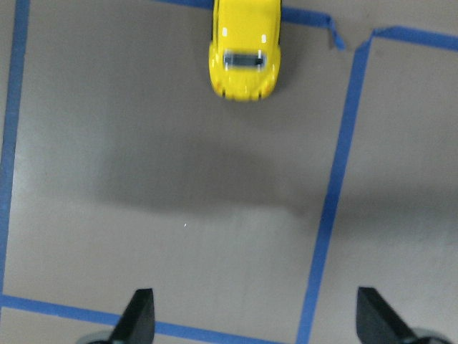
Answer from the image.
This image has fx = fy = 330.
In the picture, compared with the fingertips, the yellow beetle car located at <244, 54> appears higher.
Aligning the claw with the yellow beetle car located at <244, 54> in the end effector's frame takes 0 centimeters to the left and 13 centimeters up.
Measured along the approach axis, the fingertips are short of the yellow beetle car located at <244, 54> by 6 centimeters.
